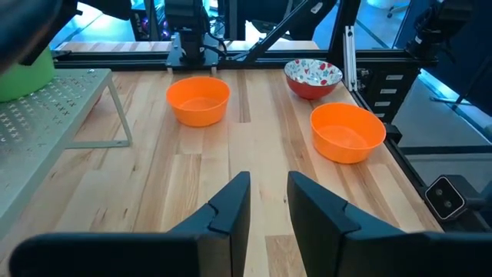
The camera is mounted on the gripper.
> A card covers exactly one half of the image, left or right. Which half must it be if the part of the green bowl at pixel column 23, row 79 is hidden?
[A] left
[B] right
A
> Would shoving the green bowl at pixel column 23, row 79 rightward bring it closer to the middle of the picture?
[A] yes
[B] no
A
